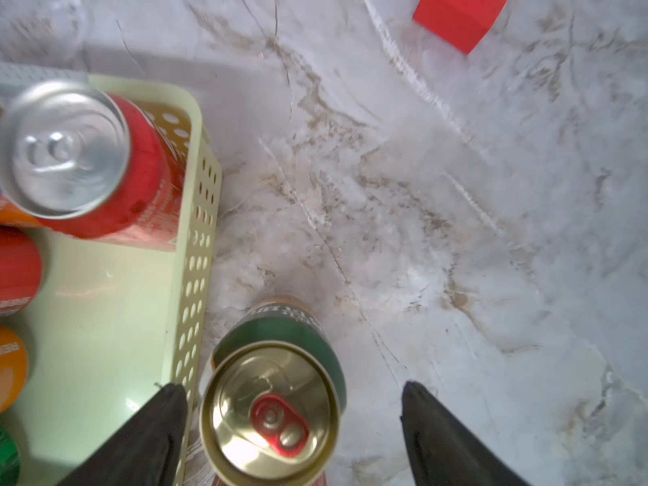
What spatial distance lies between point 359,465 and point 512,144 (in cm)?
27.7

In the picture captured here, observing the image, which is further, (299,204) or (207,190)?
(299,204)

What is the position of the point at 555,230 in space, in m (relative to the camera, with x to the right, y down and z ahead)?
(0.191, -0.010, 0.251)

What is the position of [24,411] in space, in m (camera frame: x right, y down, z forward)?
(-0.233, 0.123, 0.188)

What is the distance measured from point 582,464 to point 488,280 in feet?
0.493

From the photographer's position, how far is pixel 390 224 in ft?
0.770

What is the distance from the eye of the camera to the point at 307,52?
0.776 ft

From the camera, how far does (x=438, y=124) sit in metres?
0.246

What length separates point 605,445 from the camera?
24.4 centimetres

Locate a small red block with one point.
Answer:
(457, 16)

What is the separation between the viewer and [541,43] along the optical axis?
0.262 m

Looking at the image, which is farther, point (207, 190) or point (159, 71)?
point (159, 71)

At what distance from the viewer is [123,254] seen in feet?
0.669

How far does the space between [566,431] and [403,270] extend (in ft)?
0.571

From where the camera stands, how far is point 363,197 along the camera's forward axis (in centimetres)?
23.4

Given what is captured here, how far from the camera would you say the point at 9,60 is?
0.205 meters

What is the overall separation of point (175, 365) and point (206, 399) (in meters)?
0.047

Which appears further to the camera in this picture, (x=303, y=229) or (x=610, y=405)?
(x=610, y=405)
